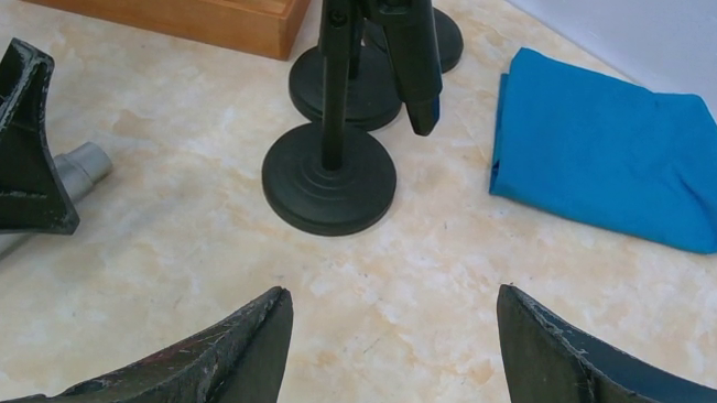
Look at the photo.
In this wrist-cam shot, is the stand @ (327, 169) right of the fingers?
No
From the tips of the fingers, how far forward along the approach axis is the stand @ (327, 169)? Use a full sentence.
The forward distance from the fingertips along the approach axis to the stand @ (327, 169) is 209 mm.
What's the lateral misalignment of the blue cloth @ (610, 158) relative to the jaws? Use a full sentence.
The side offset from the fingertips to the blue cloth works out to 203 mm to the right.
Range to the blue cloth? Use a full sentence.
Judging by eye, the blue cloth is 465 mm from the camera.
